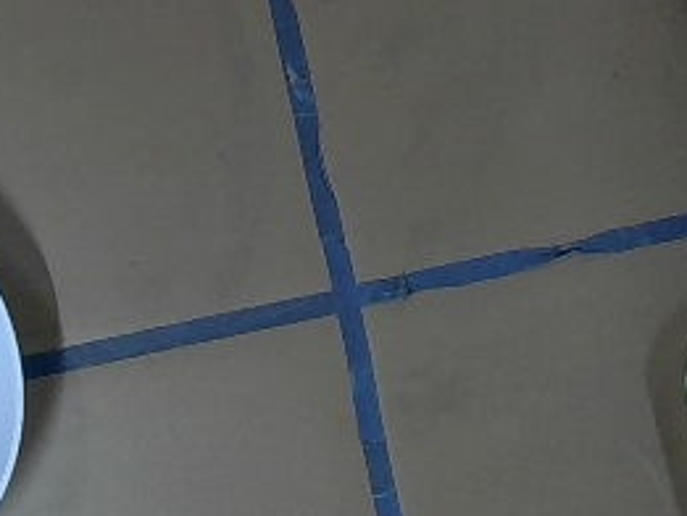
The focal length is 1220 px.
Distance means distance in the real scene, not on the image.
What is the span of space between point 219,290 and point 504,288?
0.383ft

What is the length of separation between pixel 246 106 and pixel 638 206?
0.165 meters

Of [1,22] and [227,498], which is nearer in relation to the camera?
[1,22]

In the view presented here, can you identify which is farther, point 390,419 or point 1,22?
point 390,419

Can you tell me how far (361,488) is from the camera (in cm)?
51.3

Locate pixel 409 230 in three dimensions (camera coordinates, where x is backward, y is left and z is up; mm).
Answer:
(-501, -27, 11)

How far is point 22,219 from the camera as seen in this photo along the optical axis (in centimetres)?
49.0

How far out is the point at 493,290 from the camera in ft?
1.662

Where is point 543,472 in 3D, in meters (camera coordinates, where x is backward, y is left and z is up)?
(-0.518, -0.084, -0.090)

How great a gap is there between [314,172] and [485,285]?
0.084 metres

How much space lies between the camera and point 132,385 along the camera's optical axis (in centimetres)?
50.1

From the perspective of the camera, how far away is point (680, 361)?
1.692 ft

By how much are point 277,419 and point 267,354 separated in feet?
0.092

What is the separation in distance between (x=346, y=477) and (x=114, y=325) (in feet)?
0.379

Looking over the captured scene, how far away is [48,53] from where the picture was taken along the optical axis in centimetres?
48.2

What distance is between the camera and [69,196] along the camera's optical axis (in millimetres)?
490

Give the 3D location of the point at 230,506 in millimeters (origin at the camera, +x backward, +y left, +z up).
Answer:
(-510, 47, -104)

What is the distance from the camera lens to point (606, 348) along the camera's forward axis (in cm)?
51.3

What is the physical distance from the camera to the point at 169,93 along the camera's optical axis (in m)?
0.487

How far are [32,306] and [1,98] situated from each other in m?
0.085
